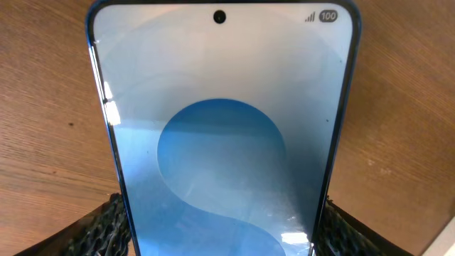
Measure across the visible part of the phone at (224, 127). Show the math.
Physical size ≈ 7.5 cm
Edges: (107, 127), (340, 127)
Apparent size = 340 - 107 = 233 px
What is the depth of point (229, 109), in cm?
7.2
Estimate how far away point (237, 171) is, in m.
0.080
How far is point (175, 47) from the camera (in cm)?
6.5
